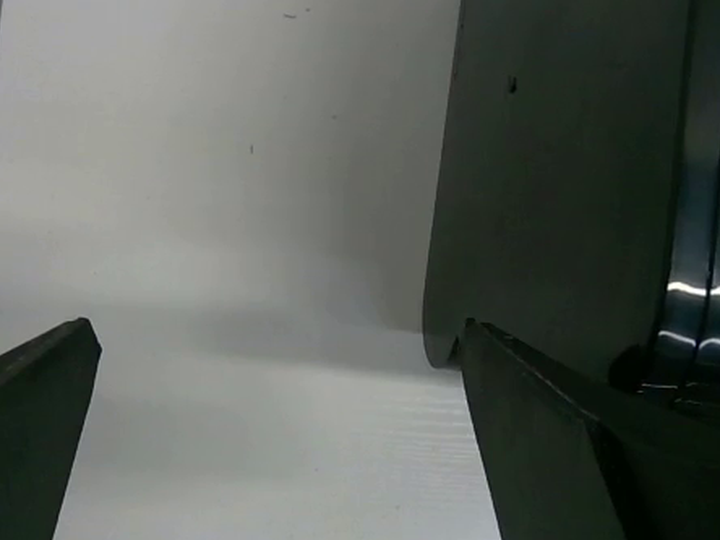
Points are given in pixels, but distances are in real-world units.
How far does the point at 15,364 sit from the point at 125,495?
19.3 centimetres

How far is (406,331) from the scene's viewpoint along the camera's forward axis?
29.6 cm

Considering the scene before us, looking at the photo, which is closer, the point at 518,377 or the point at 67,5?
the point at 518,377

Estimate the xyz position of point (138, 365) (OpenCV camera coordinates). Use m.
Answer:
(-0.100, 0.043, 0.281)

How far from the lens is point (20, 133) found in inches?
10.94

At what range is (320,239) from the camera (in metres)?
0.292

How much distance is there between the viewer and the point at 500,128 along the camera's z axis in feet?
0.715

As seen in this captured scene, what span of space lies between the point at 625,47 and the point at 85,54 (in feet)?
0.784

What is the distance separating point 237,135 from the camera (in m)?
0.289

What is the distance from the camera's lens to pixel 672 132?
118 mm

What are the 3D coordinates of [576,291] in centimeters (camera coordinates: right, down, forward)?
(4.8, 0.5, 14.7)

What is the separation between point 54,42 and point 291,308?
0.166m

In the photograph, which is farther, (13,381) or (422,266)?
(422,266)

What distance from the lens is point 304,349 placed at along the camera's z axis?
0.290 meters

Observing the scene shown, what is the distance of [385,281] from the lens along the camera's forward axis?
295 mm

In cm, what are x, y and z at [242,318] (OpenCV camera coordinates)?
(-5.4, 2.2, 28.7)

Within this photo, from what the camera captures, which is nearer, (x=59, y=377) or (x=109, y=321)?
(x=59, y=377)

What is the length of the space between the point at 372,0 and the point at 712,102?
0.214 meters

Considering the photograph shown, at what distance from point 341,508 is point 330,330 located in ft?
0.265

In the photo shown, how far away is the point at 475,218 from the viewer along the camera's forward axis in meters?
0.233

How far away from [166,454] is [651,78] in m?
0.243
